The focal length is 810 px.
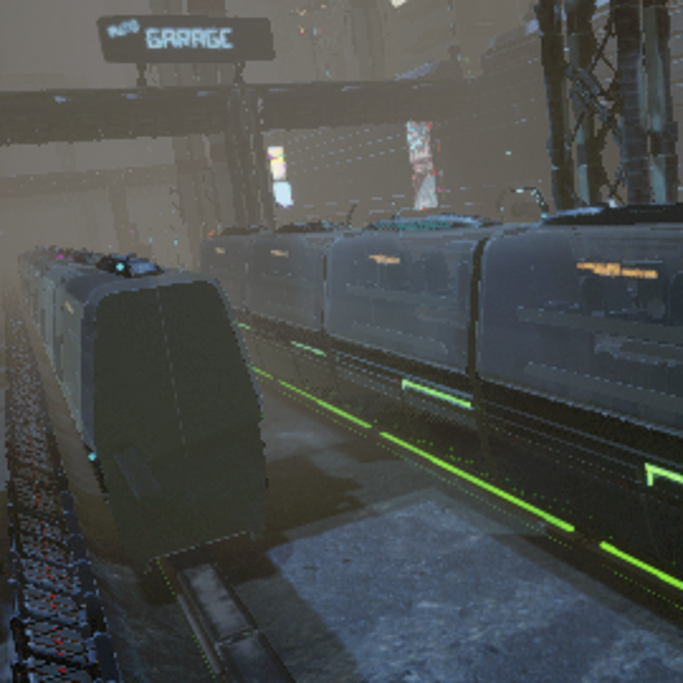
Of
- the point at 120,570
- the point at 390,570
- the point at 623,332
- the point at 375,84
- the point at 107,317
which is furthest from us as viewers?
the point at 375,84

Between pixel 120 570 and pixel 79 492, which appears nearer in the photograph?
pixel 120 570

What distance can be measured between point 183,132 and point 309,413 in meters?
20.9

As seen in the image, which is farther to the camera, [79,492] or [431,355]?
[79,492]

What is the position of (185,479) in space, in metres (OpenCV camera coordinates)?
(-2.60, 2.42, 14.84)

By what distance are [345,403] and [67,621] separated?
1270 centimetres

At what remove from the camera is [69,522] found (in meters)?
14.1

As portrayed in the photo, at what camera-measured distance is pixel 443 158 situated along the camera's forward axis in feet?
167

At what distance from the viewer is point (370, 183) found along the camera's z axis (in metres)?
62.3

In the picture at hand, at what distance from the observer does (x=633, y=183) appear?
16.0 meters

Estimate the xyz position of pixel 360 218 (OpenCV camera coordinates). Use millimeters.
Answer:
(1923, -9739, 64920)

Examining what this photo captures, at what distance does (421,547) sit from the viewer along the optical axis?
16.0 meters

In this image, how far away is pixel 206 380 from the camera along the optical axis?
14.8 meters

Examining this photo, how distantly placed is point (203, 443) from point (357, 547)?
4.00m

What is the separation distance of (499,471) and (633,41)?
9059mm

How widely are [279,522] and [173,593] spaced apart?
341 centimetres

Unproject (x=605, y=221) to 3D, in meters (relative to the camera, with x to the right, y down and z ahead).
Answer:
(4.33, -1.95, 12.62)

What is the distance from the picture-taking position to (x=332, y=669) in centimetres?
1239

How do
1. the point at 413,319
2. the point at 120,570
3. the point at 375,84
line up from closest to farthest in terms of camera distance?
the point at 120,570 → the point at 413,319 → the point at 375,84

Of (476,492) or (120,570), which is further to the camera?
(476,492)

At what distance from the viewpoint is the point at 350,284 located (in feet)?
71.9

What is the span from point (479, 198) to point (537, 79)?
8985mm

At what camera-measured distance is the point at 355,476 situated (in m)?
20.9
